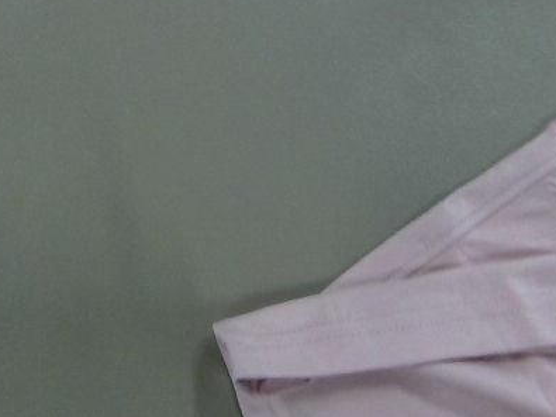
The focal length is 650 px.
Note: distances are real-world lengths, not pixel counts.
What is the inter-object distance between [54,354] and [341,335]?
10.6 cm

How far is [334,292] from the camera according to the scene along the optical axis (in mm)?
254

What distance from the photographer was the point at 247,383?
0.24 m

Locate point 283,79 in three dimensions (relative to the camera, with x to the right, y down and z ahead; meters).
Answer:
(0.002, -0.054, 0.273)

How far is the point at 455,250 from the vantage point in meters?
0.26

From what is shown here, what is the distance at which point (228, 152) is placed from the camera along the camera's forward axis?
0.866ft

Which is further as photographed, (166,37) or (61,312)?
(166,37)

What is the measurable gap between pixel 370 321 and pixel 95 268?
0.11 meters

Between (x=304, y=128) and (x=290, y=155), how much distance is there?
1.3cm

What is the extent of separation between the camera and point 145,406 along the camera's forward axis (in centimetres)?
24.0

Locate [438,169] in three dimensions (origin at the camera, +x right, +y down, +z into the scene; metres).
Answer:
(0.065, -0.016, 0.270)

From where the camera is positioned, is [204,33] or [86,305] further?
[204,33]

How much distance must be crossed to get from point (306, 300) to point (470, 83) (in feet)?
0.38

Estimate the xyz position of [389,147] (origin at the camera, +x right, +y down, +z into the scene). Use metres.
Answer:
(0.045, -0.025, 0.270)

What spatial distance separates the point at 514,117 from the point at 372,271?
3.54 inches

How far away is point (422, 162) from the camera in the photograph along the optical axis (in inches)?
10.62

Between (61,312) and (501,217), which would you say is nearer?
(61,312)

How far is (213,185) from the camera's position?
260 millimetres

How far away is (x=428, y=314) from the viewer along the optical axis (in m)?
0.25

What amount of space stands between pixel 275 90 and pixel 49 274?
0.12 metres

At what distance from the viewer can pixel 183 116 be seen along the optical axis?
266 mm
